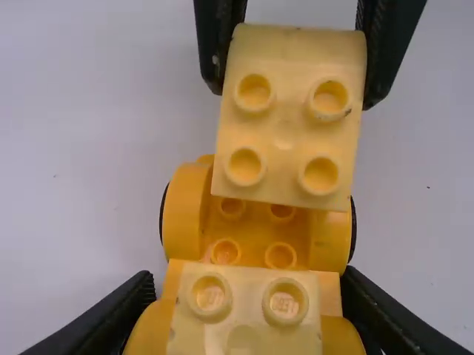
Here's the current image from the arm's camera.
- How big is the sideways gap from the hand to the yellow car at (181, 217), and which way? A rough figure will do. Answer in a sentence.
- The left/right gap between the gripper fingers and the yellow car at (181, 217) measures 2cm left.
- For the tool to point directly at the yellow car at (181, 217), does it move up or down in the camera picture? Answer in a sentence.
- Per the wrist feed, pointing the jaws at the yellow car at (181, 217) needs a move up.
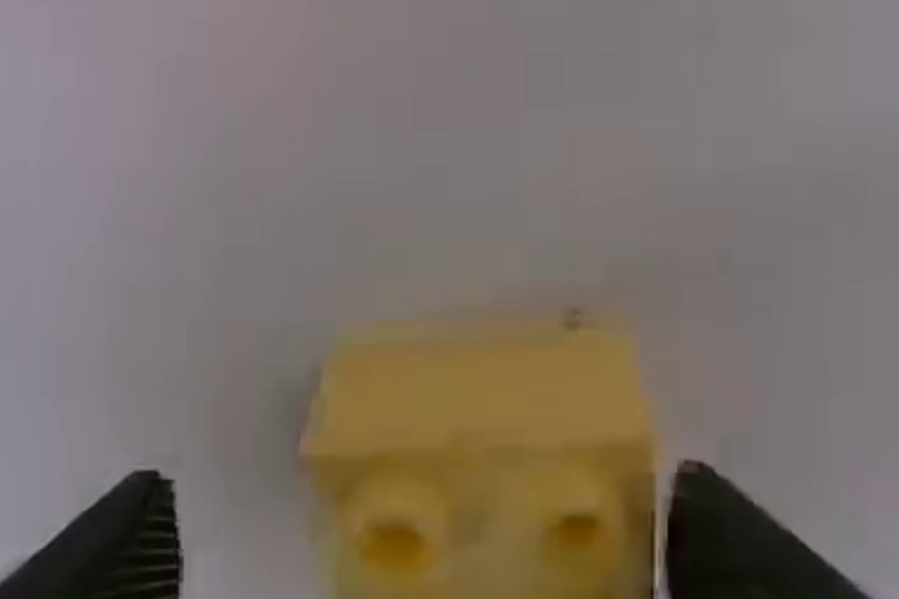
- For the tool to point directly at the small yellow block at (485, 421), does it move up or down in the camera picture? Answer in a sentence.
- Per the wrist feed, pointing the jaws at the small yellow block needs a move up.
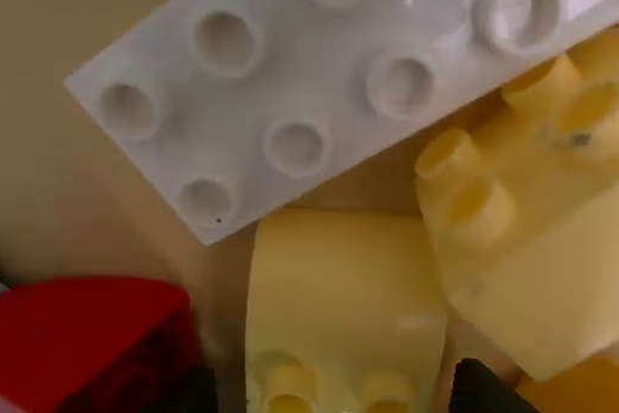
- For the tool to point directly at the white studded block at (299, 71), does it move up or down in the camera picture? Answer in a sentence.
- Per the wrist feed, pointing the jaws at the white studded block at (299, 71) needs a move up.
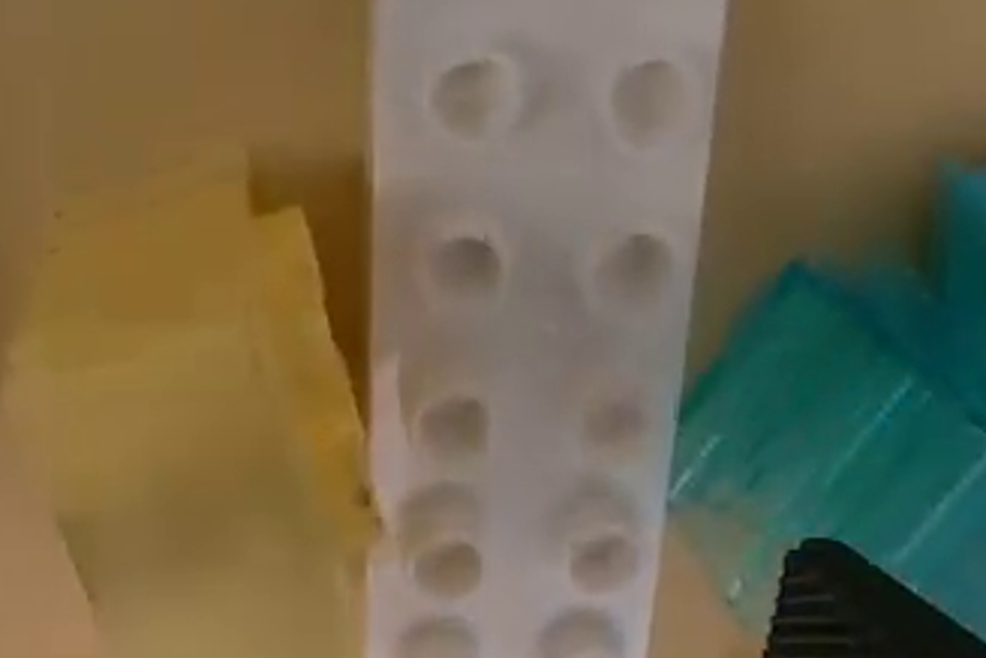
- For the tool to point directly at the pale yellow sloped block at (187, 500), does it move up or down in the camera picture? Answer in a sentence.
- Per the wrist feed, pointing the jaws at the pale yellow sloped block at (187, 500) needs a move up.
